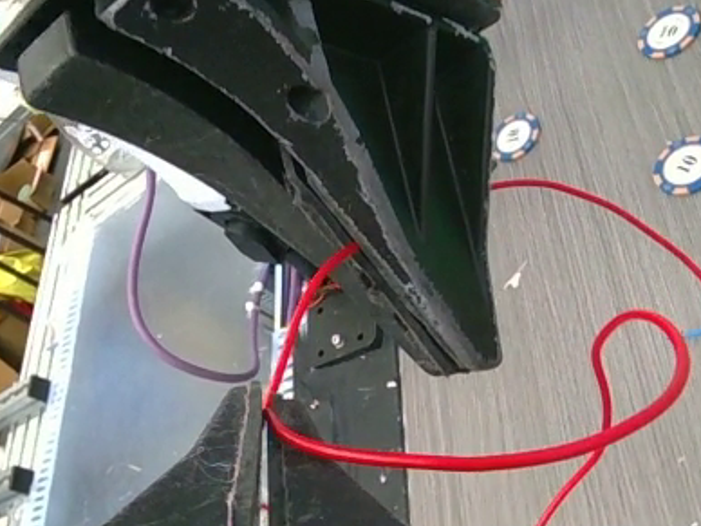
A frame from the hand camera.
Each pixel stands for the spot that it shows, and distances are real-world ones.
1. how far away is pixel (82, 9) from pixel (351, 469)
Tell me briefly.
46.4 cm
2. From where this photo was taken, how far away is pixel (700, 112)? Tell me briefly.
Around 51.4 cm.
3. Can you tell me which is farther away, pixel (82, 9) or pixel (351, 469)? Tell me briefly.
Pixel (351, 469).
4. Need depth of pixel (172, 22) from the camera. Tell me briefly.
13.6 cm.
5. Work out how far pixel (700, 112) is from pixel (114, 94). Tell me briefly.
About 45.1 cm.
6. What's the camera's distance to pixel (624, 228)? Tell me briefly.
The depth is 51.0 cm.
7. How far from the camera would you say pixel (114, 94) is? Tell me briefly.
15.2 cm or so.
